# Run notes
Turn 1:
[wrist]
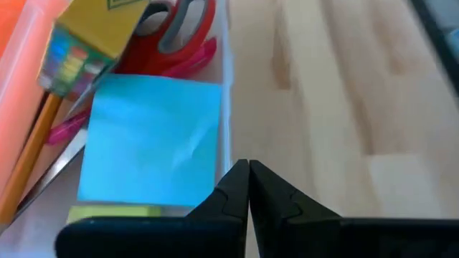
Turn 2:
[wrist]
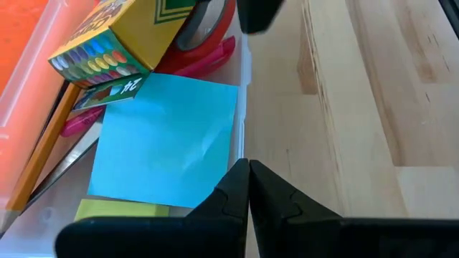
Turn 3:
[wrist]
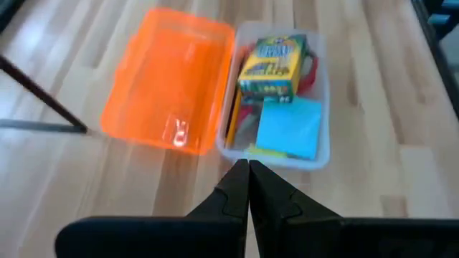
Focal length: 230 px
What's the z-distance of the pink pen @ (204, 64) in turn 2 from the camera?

15.5 centimeters or so.

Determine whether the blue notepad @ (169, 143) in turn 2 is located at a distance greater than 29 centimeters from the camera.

No.

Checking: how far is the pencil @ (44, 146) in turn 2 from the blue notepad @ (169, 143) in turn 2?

roughly 6.7 centimeters

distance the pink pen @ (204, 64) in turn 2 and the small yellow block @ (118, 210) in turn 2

My estimate is 10.3 centimeters.

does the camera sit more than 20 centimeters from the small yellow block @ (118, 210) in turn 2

No.

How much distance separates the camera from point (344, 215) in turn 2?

14.6 centimeters or so.

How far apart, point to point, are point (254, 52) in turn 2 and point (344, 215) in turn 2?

That's roughly 13.8 centimeters.

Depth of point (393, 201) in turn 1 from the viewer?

I'd estimate 15.6 centimeters.

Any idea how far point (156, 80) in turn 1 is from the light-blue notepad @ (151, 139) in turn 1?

My estimate is 3.8 centimeters.

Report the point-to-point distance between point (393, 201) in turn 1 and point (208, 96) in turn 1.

~14.3 centimeters

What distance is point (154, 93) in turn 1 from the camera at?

14.2 centimeters, roughly.

